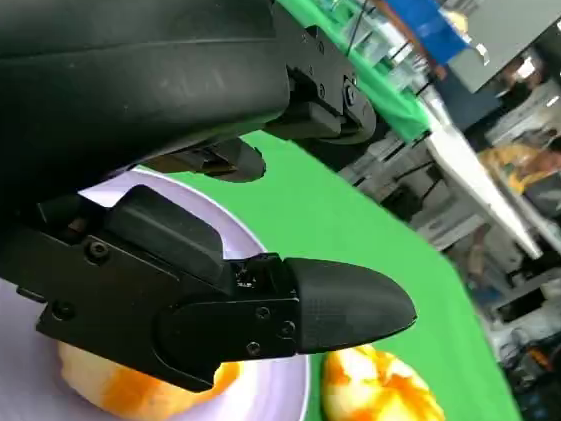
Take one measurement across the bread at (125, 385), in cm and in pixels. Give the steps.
Real size ≈ 6.9 cm
Opposite edges: (63, 378), (216, 396)
Apparent size = √((216 − 63)² + (396 − 378)²) = 154 px
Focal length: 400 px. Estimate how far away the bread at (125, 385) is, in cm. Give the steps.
Depth = focal length × real size / apparent size = 400 × 6.9 / 154 = 17.9 cm
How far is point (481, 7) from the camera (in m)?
1.224
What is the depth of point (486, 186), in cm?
127.0
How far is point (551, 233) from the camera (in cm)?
237.5
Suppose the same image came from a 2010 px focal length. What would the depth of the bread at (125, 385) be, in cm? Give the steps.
Depth = focal length × real size / apparent size = 2010 × 6.9 / 154 = 90.1 cm
